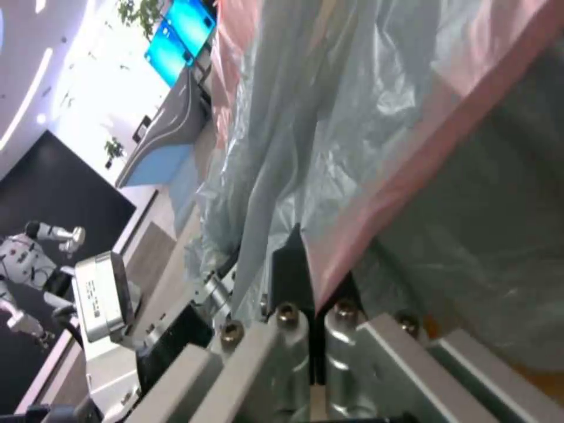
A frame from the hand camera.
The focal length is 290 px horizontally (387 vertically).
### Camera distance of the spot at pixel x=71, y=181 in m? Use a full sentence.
The z-distance from the camera to the spot at pixel x=71, y=181 is 5.51 meters.

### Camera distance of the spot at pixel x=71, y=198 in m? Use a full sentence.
The z-distance from the camera to the spot at pixel x=71, y=198 is 5.47 meters.

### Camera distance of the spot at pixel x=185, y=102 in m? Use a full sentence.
The z-distance from the camera to the spot at pixel x=185, y=102 is 5.75 meters.

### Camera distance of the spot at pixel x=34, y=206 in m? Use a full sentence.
The z-distance from the camera to the spot at pixel x=34, y=206 is 5.18 meters.

